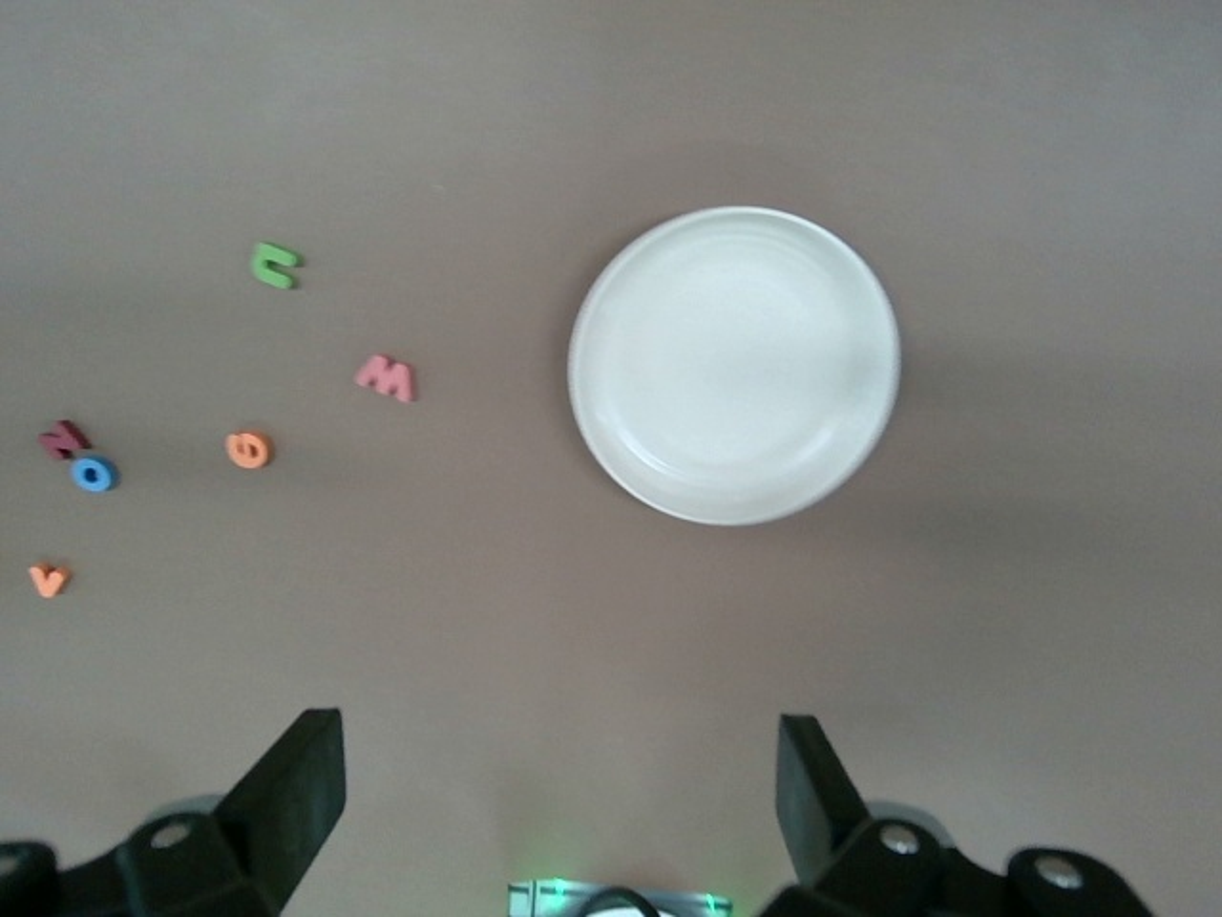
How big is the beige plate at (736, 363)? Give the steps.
True size ≈ 20.2 cm
Edges: (568, 365), (900, 365)
Size in pixels = 900 - 568 = 332 px
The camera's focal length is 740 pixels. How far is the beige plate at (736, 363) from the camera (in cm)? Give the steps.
Distance = focal length * true size / size in pixels = 740 * 20.2 / 332 = 45.0 cm
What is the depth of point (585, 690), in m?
0.569
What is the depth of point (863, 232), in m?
0.444
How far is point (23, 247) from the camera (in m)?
0.461
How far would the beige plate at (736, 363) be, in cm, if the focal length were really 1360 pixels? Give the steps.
Distance = focal length * true size / size in pixels = 1360 * 20.2 / 332 = 82.7 cm
